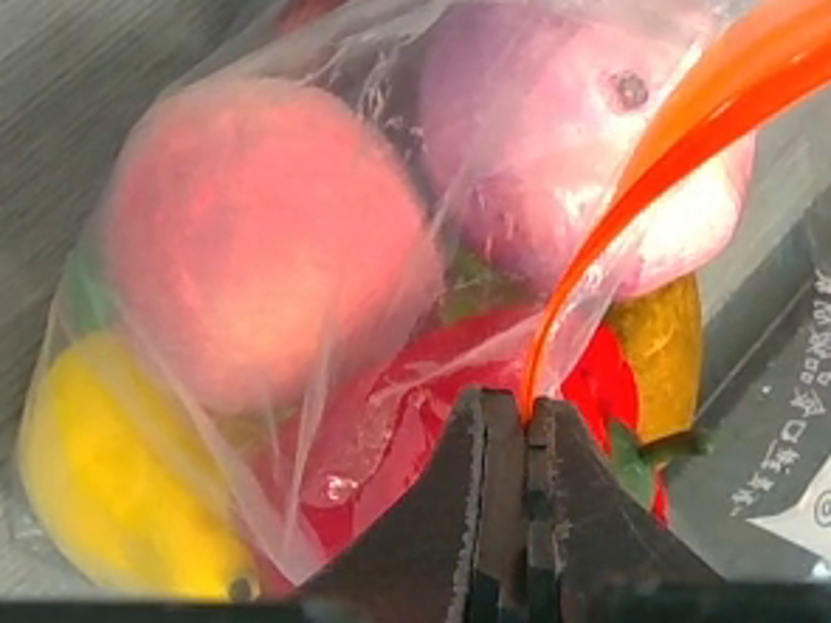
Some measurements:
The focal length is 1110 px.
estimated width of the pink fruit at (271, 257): 64 millimeters
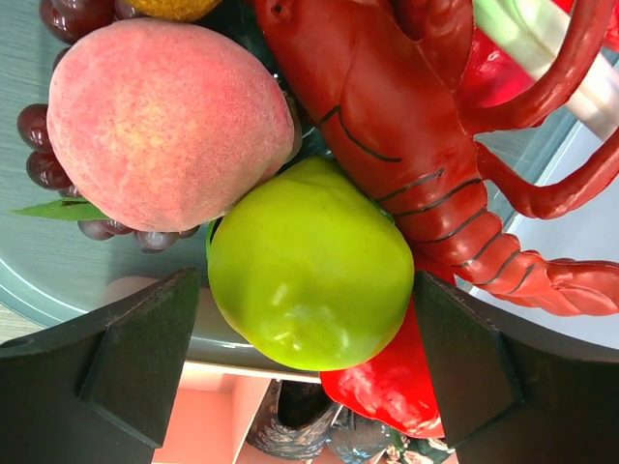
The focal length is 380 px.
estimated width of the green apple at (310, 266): 69 millimeters
